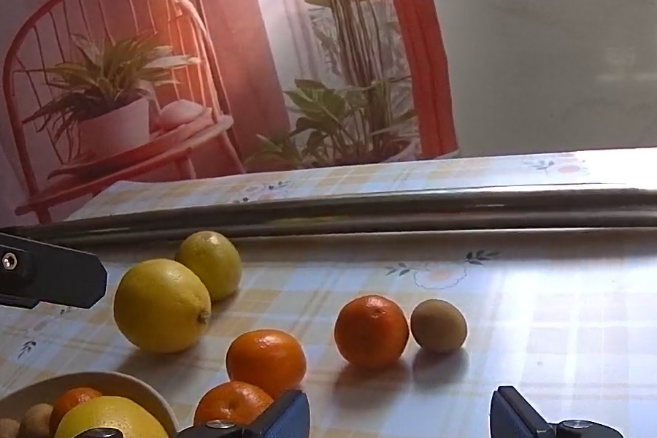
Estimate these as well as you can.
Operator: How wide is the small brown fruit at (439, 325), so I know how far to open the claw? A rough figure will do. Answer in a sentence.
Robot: The real-world width of the small brown fruit at (439, 325) is close to 3 cm.
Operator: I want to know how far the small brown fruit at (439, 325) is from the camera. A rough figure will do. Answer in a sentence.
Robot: The estimated depth of the small brown fruit at (439, 325) from the camera is 26 cm.
